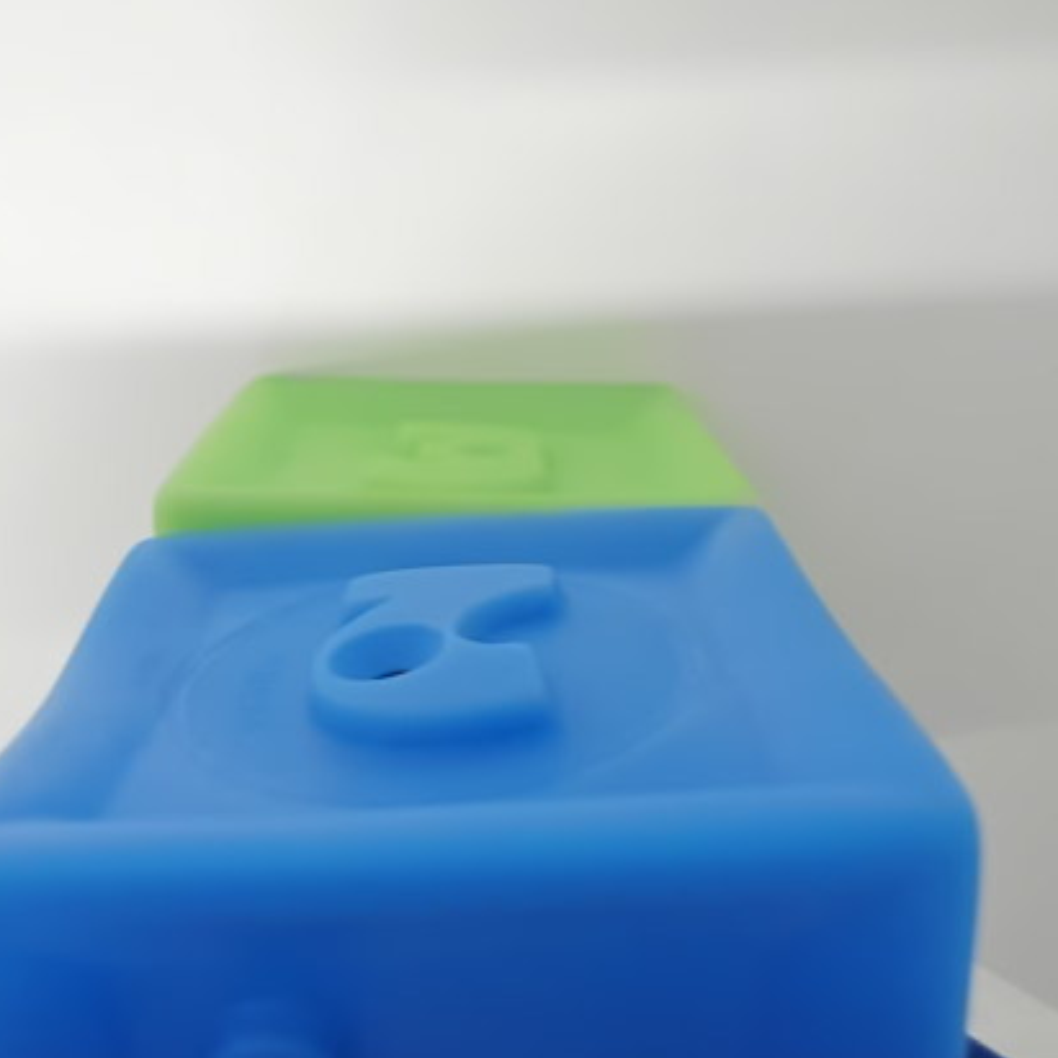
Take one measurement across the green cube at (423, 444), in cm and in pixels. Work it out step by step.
True size ≈ 5.8 cm
Edges: (185, 457), (704, 429)
Size in pixels = √((704 − 185)² + (457 − 429)²) = 520 px
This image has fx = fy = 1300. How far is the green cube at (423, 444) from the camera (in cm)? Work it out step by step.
Depth = focal length × true size ÷ size in pixels = 1300 × 5.8 ÷ 520 = 14.5 cm
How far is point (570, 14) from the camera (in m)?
0.15
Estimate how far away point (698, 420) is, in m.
0.16
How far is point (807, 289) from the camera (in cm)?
15.7
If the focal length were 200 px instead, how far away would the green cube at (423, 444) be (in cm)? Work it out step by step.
Depth = focal length × true size ÷ size in pixels = 200 × 5.8 ÷ 520 = 2.2 cm
